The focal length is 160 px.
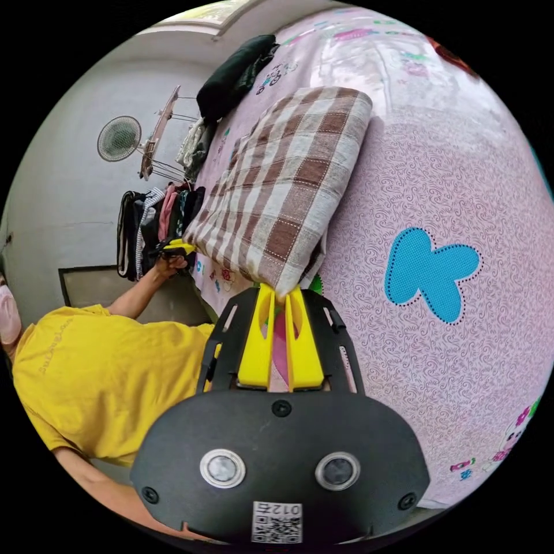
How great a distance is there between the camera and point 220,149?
511 mm

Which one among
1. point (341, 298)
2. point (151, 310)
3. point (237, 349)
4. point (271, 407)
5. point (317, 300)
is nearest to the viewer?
point (271, 407)

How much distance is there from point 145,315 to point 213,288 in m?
1.724

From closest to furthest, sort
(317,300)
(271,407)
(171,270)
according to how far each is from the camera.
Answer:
(271,407)
(317,300)
(171,270)

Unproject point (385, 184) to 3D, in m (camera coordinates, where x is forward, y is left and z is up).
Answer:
(0.123, -0.109, 0.097)

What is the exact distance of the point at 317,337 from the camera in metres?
0.076

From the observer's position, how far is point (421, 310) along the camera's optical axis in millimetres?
110

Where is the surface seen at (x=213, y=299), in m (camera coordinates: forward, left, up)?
(0.491, 0.206, -0.056)

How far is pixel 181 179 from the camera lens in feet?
3.268

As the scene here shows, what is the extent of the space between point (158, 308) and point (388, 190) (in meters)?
2.155

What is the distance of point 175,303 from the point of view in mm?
1722

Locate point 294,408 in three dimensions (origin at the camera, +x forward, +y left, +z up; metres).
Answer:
(0.043, -0.005, -0.041)

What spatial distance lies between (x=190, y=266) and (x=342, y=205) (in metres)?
0.706

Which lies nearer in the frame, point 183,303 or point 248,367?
point 248,367

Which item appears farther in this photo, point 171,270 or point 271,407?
point 171,270

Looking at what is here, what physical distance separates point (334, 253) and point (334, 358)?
0.444 ft

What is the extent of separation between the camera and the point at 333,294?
17.4 centimetres

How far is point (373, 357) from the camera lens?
14.2cm

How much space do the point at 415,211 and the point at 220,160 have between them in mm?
662

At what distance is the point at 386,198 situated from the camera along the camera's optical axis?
0.125 meters

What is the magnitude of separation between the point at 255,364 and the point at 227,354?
14 mm

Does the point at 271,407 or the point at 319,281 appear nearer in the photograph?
the point at 271,407

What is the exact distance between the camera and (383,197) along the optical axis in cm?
12.7
